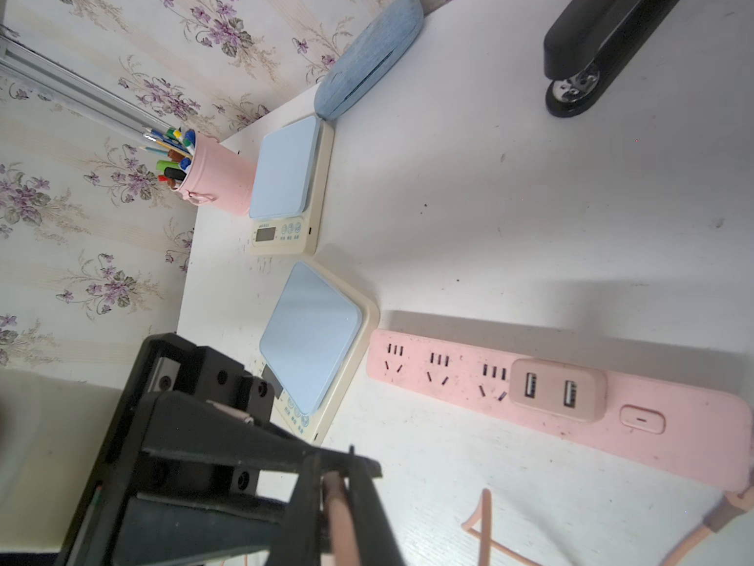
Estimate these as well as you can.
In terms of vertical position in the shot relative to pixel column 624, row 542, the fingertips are further up.
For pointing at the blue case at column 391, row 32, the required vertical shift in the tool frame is up.
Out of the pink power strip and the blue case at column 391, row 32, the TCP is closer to the pink power strip.
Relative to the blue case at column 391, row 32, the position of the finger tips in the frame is lower.
